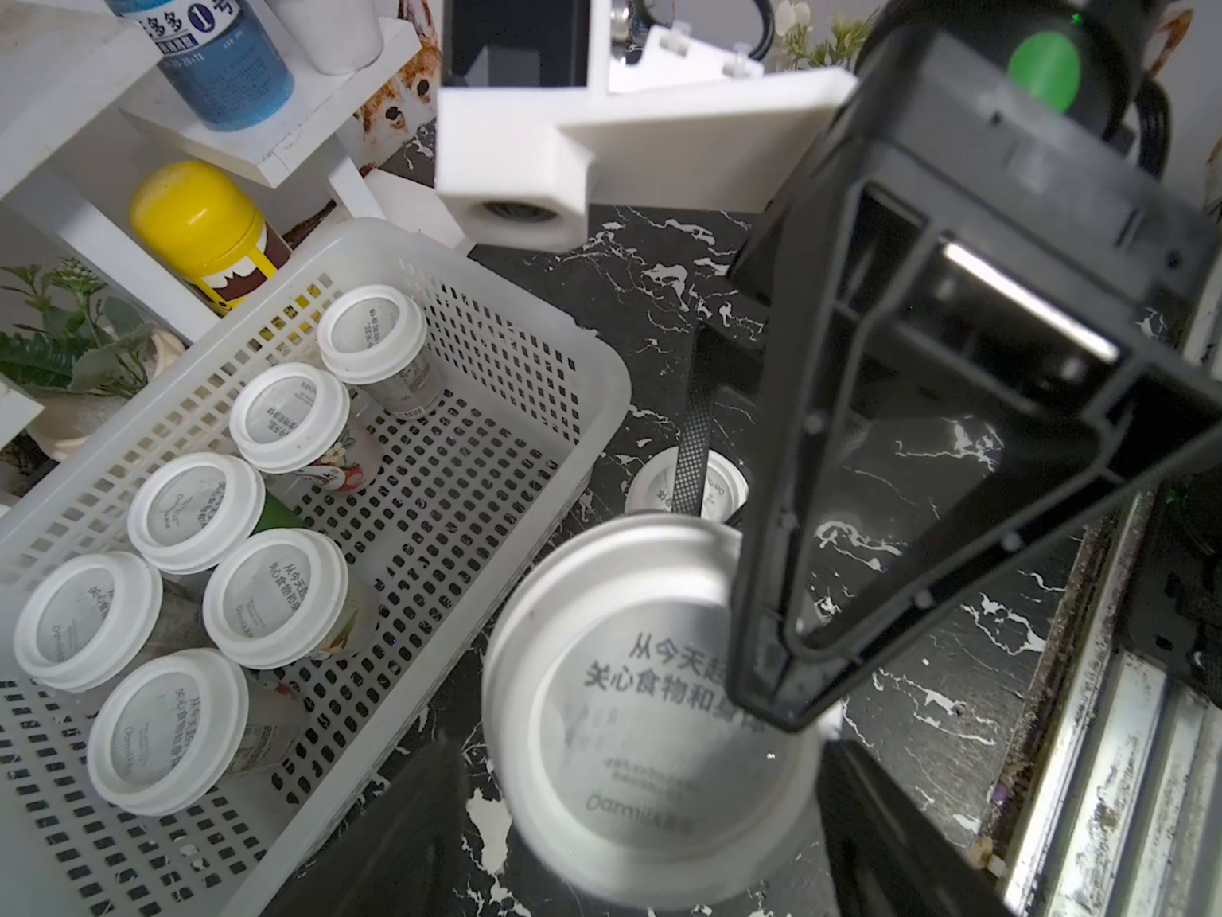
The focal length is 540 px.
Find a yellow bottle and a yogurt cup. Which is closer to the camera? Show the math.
Yellow bottle: pixel (196, 220), depth ≈ 35.9 cm
Yogurt cup: pixel (192, 724), depth ≈ 26.6 cm
Depths: 26.6 < 35.9
Answer: yogurt cup
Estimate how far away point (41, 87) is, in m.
0.242
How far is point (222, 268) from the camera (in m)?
0.379
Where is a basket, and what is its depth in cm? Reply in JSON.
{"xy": [91, 877], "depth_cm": 23.0}
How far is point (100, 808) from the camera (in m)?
0.259
